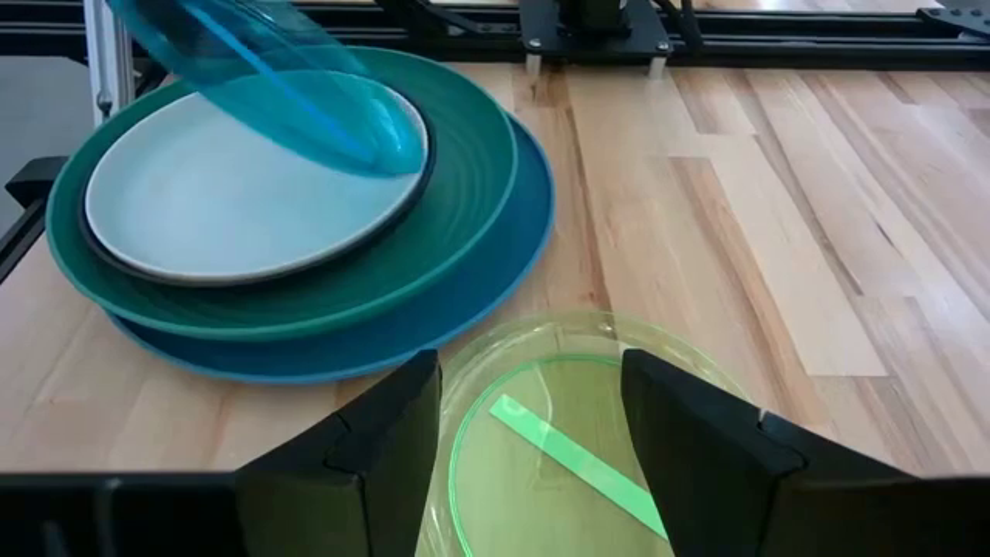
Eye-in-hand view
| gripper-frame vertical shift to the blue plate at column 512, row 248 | 0.023 metres down |
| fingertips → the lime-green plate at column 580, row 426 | 0.129 metres |
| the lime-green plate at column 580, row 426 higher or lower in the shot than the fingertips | lower |
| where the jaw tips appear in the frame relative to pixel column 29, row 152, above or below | below |
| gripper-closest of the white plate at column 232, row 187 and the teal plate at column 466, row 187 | the teal plate |
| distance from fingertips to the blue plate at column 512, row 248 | 0.166 metres |
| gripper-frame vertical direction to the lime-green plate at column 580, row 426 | down |
